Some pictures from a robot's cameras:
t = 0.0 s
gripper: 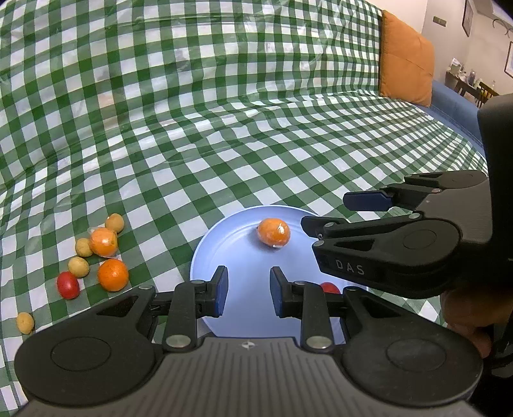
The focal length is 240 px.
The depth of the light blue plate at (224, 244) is 0.288 metres.
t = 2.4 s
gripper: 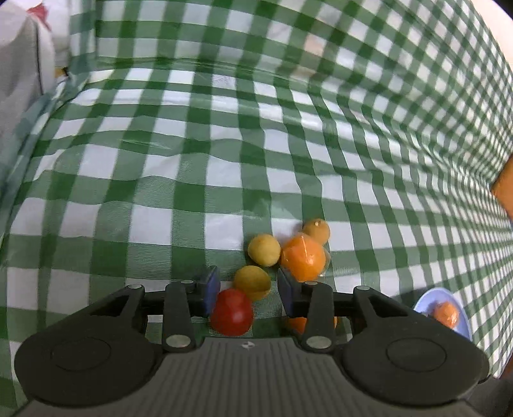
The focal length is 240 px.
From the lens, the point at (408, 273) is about 0.246 metres away.
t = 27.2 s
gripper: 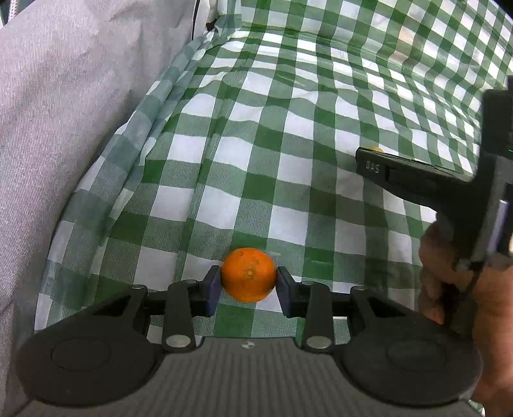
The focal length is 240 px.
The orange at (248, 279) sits 0.138 metres from the camera.
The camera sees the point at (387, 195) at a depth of 0.240 metres.
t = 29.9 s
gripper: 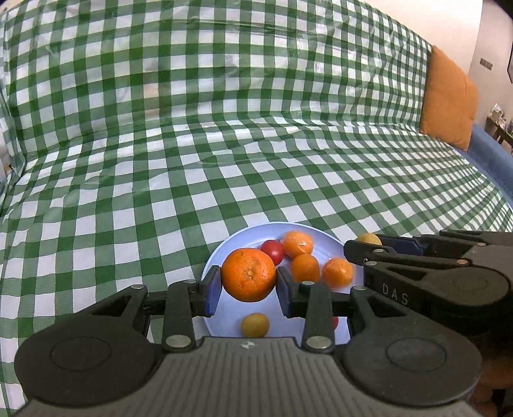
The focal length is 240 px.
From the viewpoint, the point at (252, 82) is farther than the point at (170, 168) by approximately 0.122 metres.
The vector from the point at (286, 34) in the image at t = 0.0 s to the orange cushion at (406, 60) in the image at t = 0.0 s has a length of 0.681 metres.
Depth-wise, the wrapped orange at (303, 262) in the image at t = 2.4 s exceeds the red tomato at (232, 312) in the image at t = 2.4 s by 0.036 metres.
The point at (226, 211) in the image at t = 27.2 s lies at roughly 0.197 metres from the camera.
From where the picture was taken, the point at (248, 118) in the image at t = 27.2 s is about 0.243 metres away.
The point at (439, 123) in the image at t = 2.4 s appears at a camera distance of 0.437 metres.
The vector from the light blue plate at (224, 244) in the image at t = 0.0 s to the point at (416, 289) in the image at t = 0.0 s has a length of 0.231 metres.
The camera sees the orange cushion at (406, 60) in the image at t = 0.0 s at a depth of 0.784 metres.
